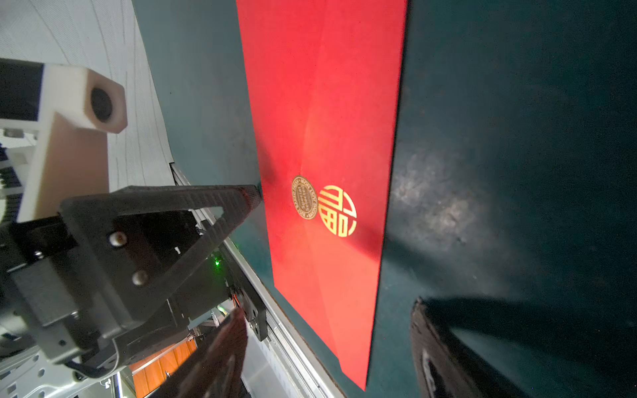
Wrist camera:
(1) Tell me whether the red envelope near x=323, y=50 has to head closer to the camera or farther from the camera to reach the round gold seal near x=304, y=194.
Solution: Farther.
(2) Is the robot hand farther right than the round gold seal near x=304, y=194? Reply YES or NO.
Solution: YES.
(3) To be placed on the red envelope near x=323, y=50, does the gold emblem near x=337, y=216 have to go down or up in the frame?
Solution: Up.
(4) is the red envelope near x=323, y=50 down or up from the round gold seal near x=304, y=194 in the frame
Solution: Up.
